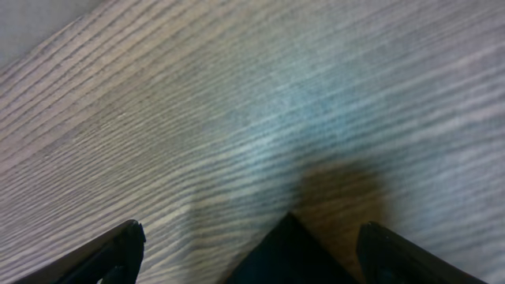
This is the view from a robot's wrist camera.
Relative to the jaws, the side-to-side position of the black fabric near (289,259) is 1.8 cm right.
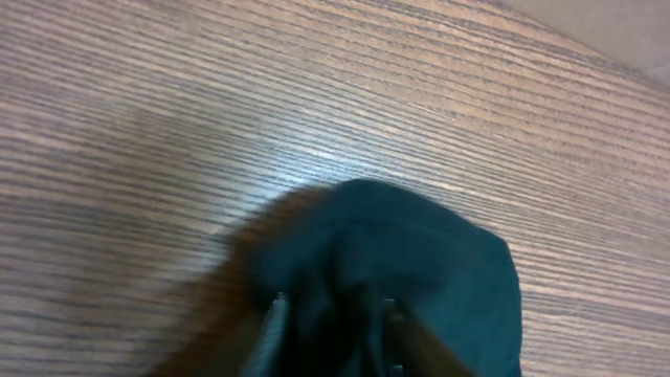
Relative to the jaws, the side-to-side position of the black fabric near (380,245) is 1.9 cm right.
